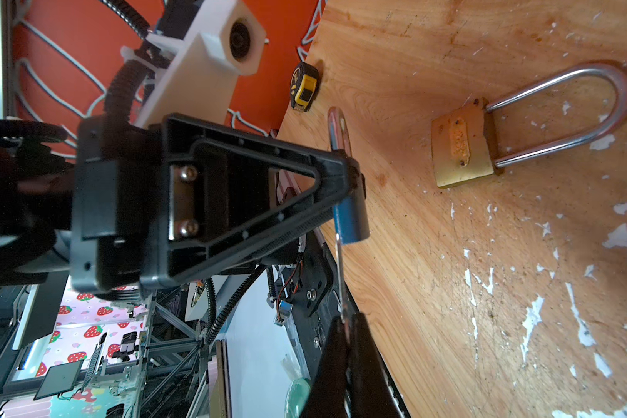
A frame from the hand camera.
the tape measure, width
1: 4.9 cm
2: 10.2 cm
1
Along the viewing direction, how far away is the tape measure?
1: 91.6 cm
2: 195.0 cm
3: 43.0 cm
3
